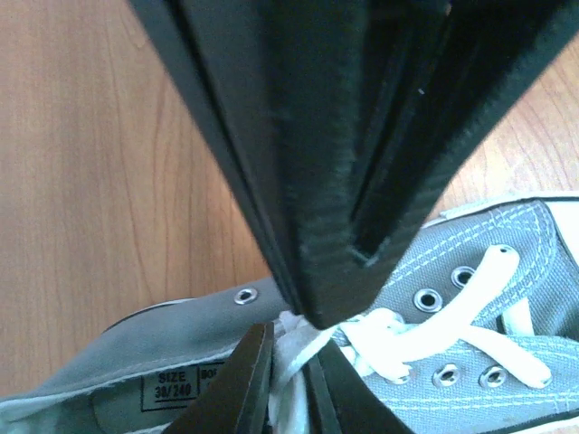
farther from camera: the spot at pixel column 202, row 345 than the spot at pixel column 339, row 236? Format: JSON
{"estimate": true}
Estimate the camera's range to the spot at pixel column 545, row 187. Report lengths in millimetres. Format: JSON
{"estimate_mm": 172}
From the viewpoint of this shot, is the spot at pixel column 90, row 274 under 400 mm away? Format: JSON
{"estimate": true}
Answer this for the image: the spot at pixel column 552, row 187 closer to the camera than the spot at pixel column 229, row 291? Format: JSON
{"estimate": false}
